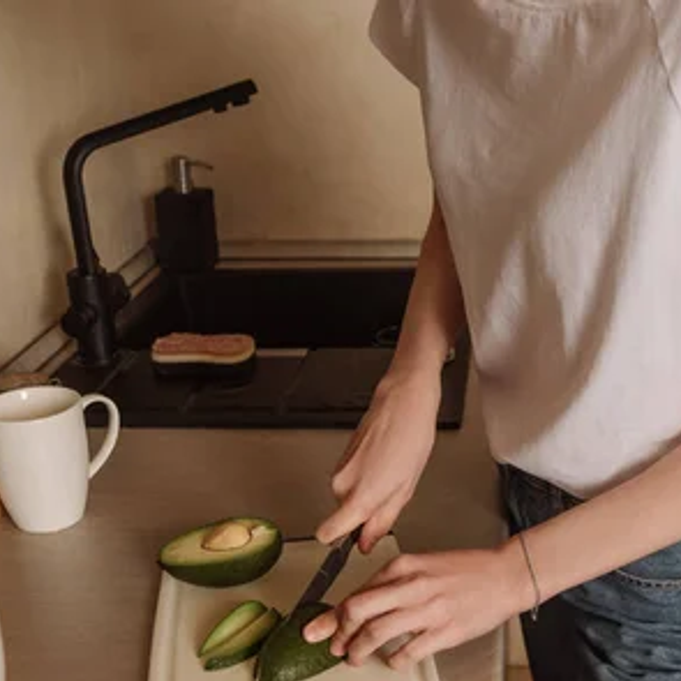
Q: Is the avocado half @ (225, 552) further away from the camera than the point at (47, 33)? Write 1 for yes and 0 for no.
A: 0
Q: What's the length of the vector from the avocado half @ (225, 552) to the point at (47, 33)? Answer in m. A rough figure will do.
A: approx. 0.7 m
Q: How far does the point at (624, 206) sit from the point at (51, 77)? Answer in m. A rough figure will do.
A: approx. 0.8 m
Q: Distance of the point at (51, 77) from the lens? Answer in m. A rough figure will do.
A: approx. 1.7 m
